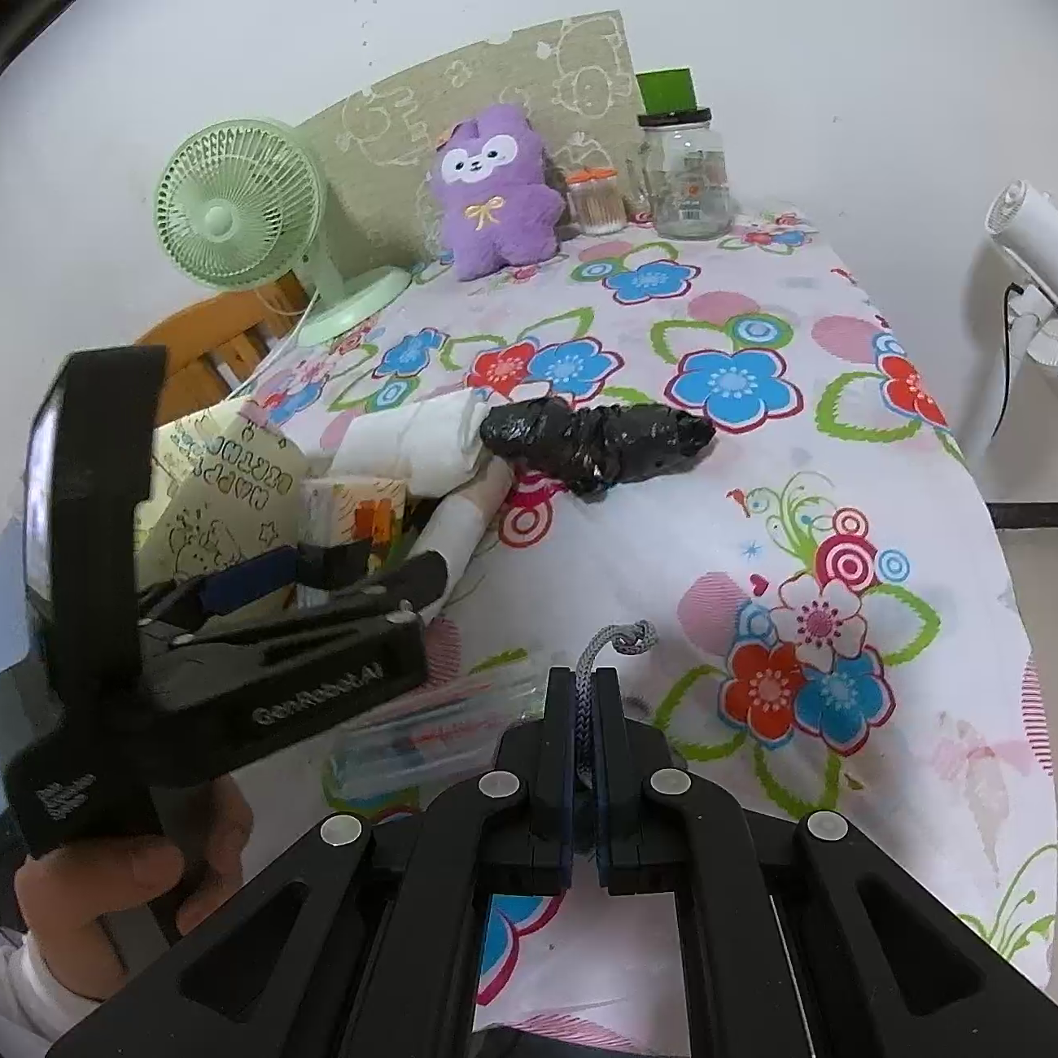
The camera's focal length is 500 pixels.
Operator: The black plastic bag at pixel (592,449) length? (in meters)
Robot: 0.103 m
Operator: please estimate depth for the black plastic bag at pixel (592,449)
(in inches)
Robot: 9.2 in
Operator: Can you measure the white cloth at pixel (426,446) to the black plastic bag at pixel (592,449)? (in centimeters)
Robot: 7.9 cm
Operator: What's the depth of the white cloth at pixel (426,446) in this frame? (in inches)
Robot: 8.8 in
